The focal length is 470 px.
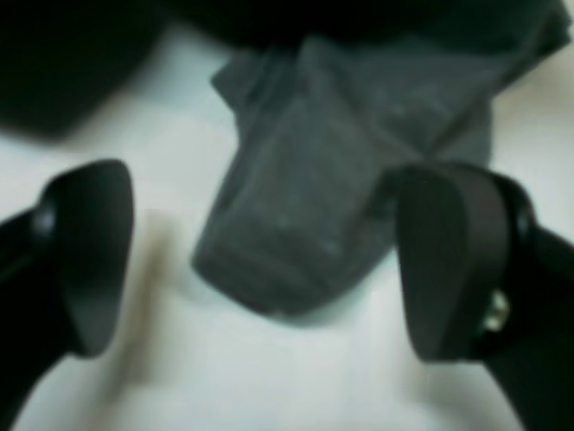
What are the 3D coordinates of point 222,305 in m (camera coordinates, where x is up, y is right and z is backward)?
(-0.025, -0.018, -0.132)

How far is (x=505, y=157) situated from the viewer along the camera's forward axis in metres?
0.19

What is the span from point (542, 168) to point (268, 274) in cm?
13.4

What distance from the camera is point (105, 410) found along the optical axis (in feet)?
0.38

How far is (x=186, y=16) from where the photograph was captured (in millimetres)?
135

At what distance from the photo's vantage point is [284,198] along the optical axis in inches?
5.02

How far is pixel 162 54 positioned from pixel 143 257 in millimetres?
57

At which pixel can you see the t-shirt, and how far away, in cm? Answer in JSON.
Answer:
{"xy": [313, 189], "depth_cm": 12.9}

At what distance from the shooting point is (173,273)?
127 millimetres

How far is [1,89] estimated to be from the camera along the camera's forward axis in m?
0.11

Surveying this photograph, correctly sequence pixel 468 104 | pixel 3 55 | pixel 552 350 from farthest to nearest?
1. pixel 468 104
2. pixel 3 55
3. pixel 552 350

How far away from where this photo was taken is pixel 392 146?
14.4 cm

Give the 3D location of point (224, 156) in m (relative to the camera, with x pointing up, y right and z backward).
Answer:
(0.017, -0.018, -0.136)

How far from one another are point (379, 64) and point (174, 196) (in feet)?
0.26

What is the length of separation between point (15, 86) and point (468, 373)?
0.16 m

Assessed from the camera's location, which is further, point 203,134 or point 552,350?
point 203,134

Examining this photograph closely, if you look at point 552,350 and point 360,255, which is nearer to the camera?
point 552,350

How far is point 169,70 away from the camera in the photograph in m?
0.13
